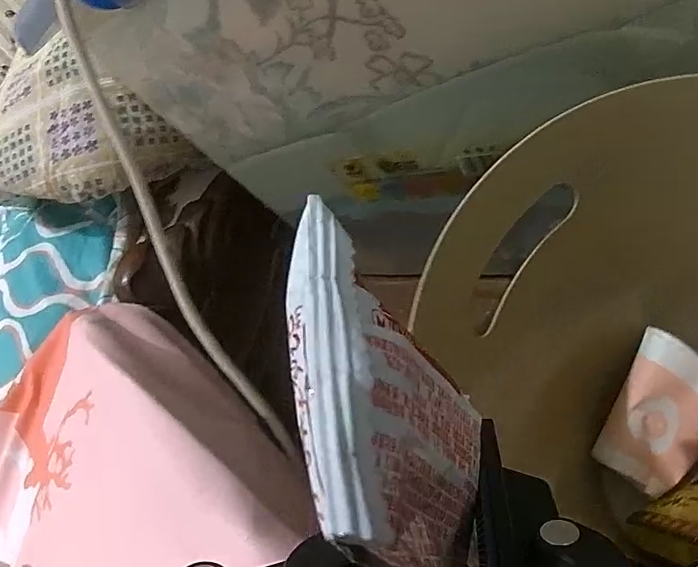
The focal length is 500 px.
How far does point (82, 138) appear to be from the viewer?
37.0cm

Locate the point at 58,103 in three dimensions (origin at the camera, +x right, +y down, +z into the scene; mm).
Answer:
(-265, -160, 367)

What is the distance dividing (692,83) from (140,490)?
286 mm

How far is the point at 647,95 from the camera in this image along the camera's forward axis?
6.37 inches

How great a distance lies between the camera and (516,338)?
203 millimetres

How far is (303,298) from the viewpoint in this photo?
0.069 meters

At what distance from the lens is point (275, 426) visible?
0.908ft

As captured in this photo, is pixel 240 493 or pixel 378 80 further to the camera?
pixel 378 80

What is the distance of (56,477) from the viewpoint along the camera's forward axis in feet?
0.863

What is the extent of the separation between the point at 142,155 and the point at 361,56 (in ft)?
0.810

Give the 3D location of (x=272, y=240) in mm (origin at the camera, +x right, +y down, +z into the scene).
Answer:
(-79, -44, 506)

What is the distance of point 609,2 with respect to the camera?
0.159 metres

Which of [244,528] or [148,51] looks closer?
[244,528]

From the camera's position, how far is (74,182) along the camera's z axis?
0.380 meters

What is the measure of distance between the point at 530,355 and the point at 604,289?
57 mm

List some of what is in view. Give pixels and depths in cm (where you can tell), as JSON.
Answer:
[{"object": "pink bedsheet", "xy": [125, 466], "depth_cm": 21.0}, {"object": "white cable", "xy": [157, 231]}]

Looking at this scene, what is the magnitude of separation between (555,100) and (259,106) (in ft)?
0.569

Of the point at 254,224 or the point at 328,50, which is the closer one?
the point at 328,50
